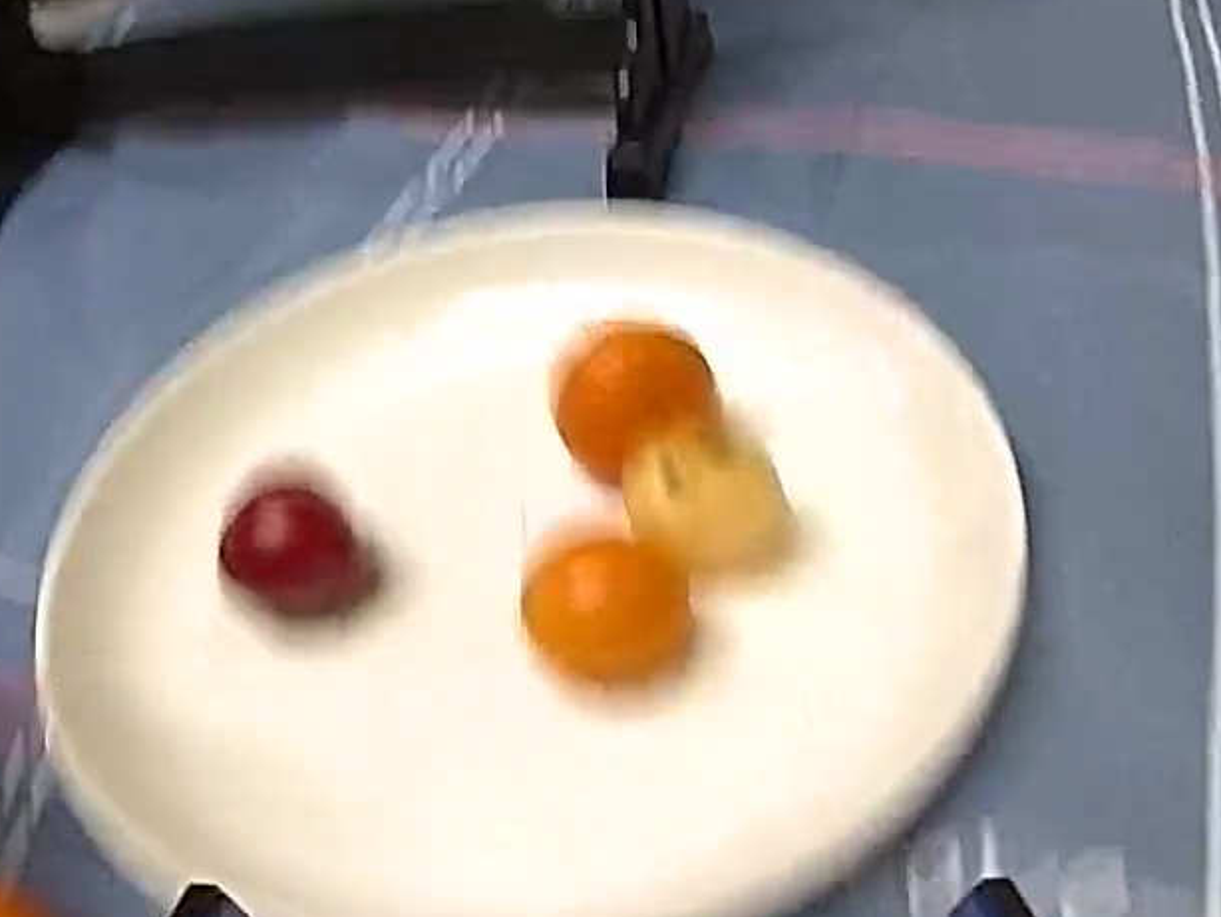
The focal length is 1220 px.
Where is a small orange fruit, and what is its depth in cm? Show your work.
Position in the image: (627, 380)
Opposite edges: (559, 435), (696, 347)
Size in the image = sqrt((696 - 559)^2 + (435 - 347)^2) = 163 px
Real size: about 4.4 cm
Depth = focal length * real size / size in the image = 1220 * 4.4 / 163 = 32.9 cm
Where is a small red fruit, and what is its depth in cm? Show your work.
Position in the image: (285, 551)
Opposite edges: (241, 502), (349, 610)
Size in the image = sqrt((349 - 241)^2 + (610 - 502)^2) = 153 px
Real size: about 3.9 cm
Depth = focal length * real size / size in the image = 1220 * 3.9 / 153 = 31.1 cm
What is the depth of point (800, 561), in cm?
31.3
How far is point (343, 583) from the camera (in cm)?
30.6
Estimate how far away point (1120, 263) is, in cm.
36.5
